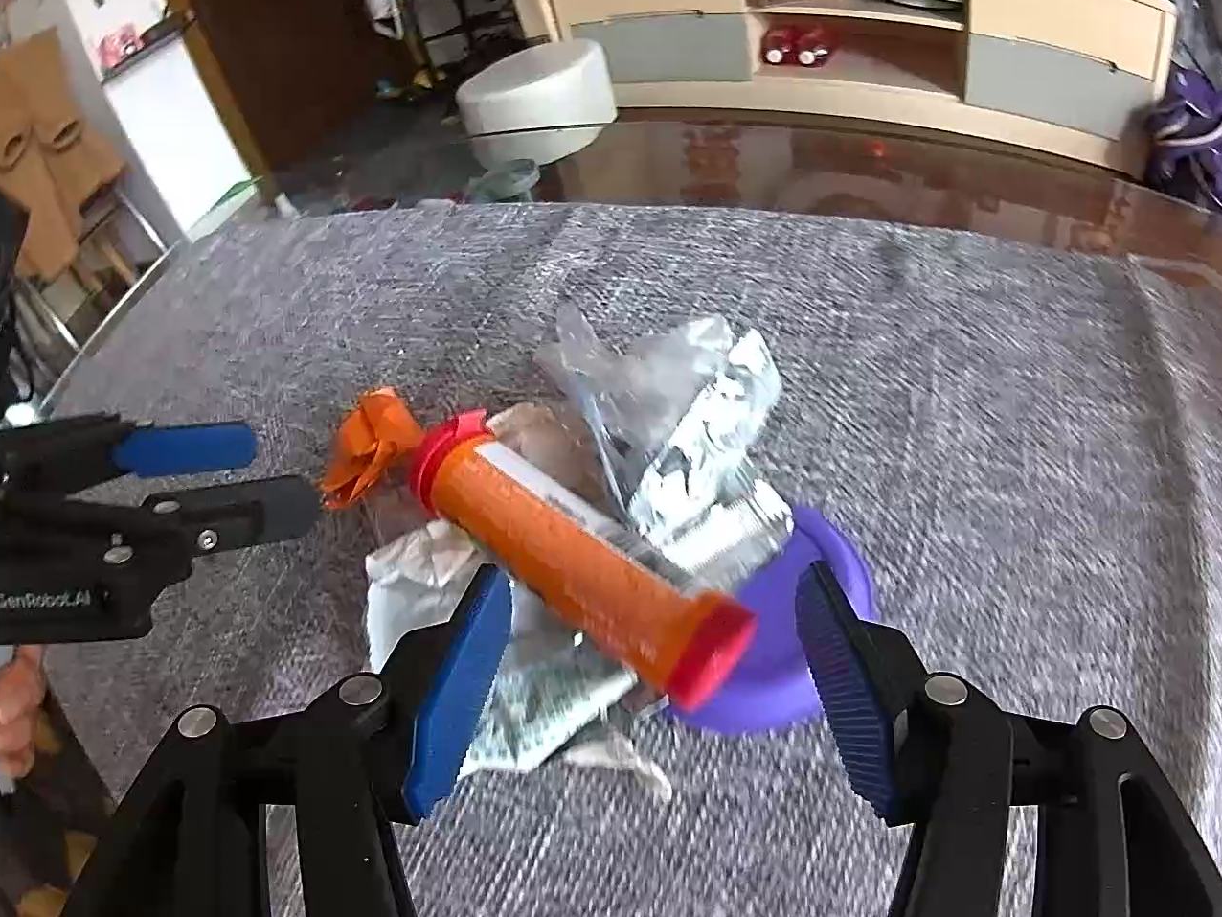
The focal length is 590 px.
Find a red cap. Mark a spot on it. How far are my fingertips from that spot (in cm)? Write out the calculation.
Where the fingertips would meet: pixel (652, 594), depth ≈ 12.9 cm
Red cap: pixel (449, 434), depth ≈ 15.4 cm
Forward = object depth - fingertip depth = 15.4 - 12.9 = 2.5 cm
Right of the fingertips ≈ -5.5 cm
Down from the fingertips ≈ -3.6 cm
Total distance = √(forward² + right² + down²) = √(2.5² + (-5.5)² + (-3.6)²) = 7.0 cm
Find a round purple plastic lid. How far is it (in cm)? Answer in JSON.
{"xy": [769, 694], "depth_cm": 13.9}
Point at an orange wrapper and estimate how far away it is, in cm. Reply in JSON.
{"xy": [380, 429], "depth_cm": 18.5}
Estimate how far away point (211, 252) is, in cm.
44.6
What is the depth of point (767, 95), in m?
1.23
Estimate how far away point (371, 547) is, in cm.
20.1
